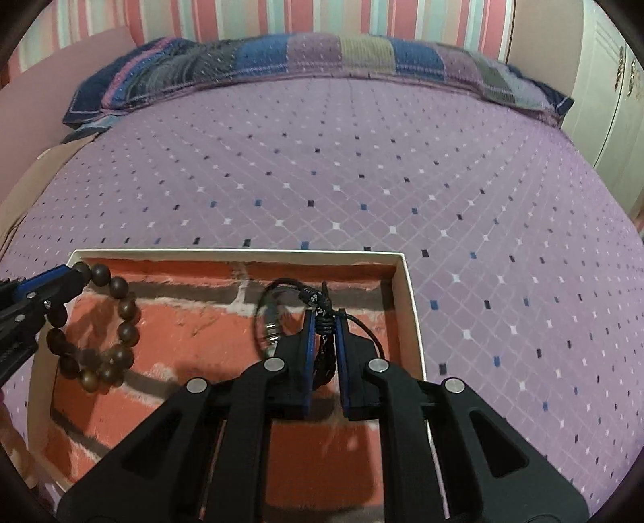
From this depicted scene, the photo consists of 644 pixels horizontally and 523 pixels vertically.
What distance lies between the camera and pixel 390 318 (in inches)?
6.69

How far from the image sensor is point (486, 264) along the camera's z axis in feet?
0.646

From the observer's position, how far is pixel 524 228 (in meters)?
0.225

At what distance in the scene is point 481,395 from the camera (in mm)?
130

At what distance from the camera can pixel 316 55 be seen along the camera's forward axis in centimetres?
56.0

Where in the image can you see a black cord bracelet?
(298,318)

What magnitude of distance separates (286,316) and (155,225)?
18.9cm

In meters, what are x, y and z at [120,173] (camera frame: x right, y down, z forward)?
(-0.362, -0.148, 0.320)

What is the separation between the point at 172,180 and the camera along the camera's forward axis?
28.1 centimetres

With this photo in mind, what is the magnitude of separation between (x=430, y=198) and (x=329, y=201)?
11.2cm

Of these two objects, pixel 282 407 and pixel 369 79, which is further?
pixel 369 79

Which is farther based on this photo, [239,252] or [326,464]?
[239,252]

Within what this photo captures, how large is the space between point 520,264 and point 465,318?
10.2 cm

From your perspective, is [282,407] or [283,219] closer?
[282,407]

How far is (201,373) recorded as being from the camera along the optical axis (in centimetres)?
14.3

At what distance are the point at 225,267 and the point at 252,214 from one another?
7.2cm

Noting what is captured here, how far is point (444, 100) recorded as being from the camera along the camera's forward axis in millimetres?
506

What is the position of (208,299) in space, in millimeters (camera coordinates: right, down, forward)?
(-88, 34, 179)
